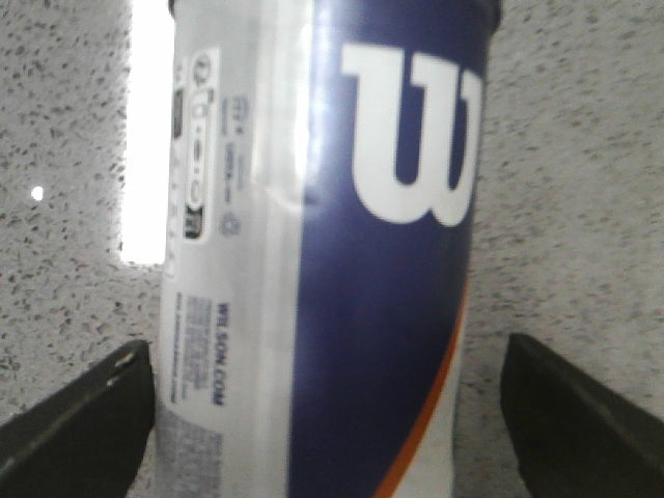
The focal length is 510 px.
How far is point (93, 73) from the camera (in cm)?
15.4
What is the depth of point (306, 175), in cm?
8.0
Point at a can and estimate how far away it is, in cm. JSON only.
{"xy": [328, 114], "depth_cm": 7.9}
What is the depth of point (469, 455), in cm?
17.5
